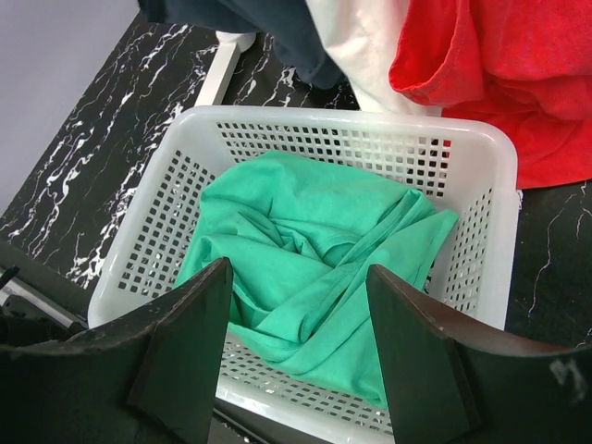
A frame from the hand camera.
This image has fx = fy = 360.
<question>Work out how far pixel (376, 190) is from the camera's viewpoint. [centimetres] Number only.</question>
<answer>34.8</answer>
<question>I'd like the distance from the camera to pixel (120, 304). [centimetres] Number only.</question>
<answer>35.8</answer>
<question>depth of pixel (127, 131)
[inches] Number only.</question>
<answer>23.1</answer>
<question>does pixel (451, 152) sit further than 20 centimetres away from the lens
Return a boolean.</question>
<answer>True</answer>
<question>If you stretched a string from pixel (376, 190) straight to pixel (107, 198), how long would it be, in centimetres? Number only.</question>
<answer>41.4</answer>
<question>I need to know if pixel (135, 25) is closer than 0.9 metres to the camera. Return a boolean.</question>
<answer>True</answer>
